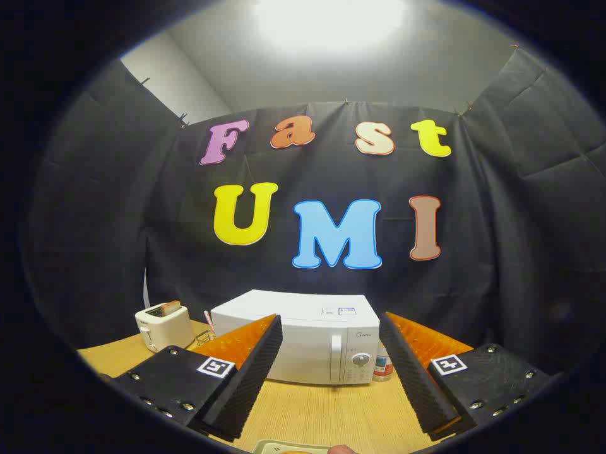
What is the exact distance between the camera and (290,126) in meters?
0.949

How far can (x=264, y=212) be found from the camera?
2.850 ft

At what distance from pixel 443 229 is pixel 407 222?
0.163 m

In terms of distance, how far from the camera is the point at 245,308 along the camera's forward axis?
466 millimetres

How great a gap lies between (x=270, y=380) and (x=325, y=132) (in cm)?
112.1

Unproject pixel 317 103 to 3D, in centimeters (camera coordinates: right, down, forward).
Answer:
(4.9, -79.6, 96.0)

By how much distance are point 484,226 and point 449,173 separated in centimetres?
30.9

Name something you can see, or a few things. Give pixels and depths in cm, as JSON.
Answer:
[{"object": "closed microwave", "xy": [302, 343], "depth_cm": 37.2}]

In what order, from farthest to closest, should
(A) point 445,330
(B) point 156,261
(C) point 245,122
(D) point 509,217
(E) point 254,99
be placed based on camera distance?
(E) point 254,99 > (C) point 245,122 > (B) point 156,261 > (A) point 445,330 > (D) point 509,217

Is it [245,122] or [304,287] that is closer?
[304,287]

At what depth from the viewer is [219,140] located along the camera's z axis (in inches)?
39.74

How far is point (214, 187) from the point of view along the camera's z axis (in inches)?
37.08

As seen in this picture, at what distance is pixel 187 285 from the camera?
2.787ft

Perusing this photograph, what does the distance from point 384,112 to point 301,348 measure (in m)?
1.179

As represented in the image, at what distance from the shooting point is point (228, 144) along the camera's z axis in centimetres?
99.3

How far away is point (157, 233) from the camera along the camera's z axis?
91.1 cm

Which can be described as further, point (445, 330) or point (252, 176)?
point (252, 176)

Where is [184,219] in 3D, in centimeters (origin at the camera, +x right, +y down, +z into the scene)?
(-60.3, -4.7, 92.0)
